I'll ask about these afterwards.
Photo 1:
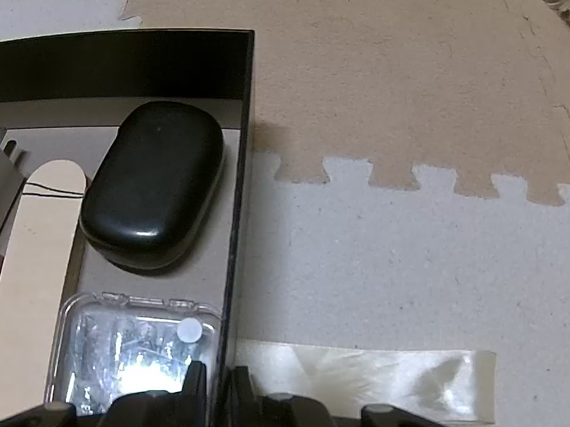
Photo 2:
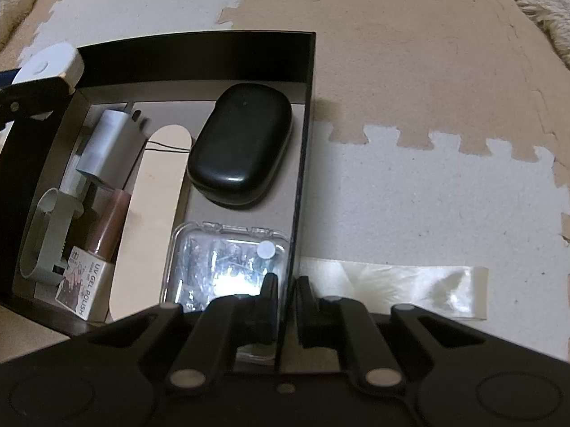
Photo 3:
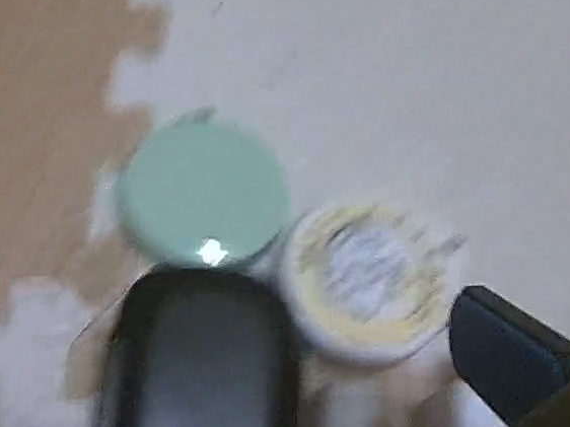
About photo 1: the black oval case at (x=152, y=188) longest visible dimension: 8 cm
